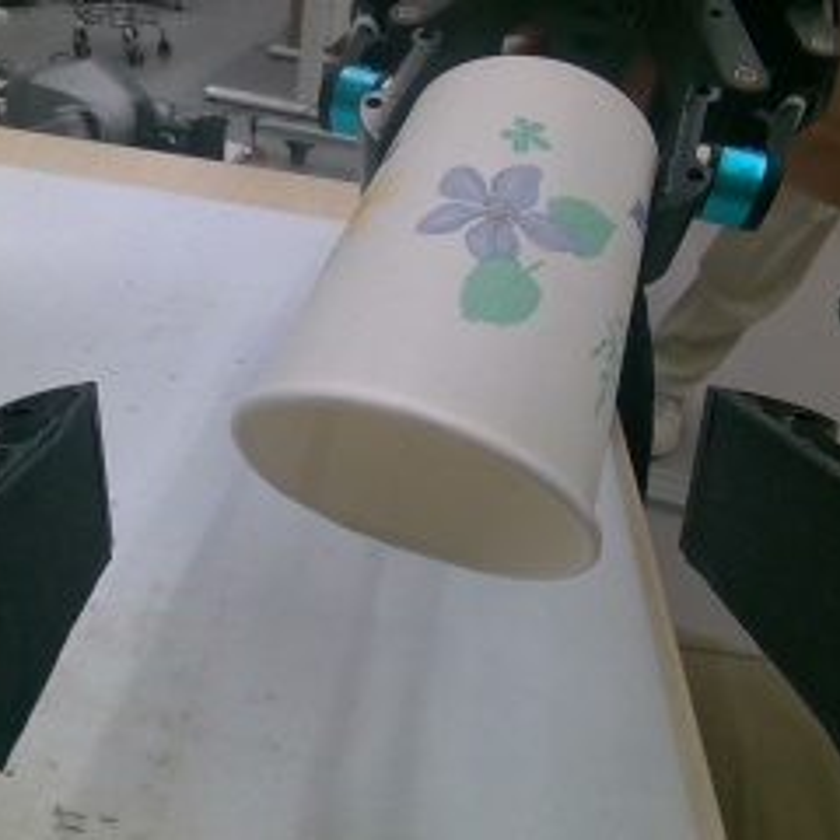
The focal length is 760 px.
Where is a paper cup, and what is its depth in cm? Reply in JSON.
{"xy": [425, 418], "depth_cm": 10.1}
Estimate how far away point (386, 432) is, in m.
0.108
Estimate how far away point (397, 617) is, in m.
0.248
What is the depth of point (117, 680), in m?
0.219
